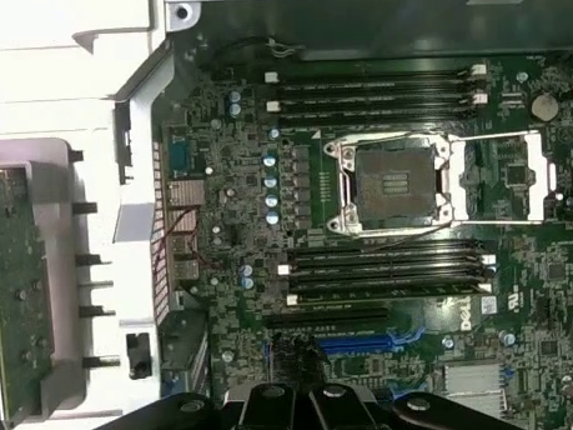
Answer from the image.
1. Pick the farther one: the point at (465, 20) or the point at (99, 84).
The more distant is the point at (465, 20).
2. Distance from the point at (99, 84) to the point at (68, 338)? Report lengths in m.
It comes to 0.236 m.
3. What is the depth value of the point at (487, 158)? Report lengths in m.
About 0.366 m from the camera.
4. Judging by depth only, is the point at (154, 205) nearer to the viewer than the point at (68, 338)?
yes
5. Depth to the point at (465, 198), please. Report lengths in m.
Looks like 0.354 m.
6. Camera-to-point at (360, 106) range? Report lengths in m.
It's 0.357 m away.
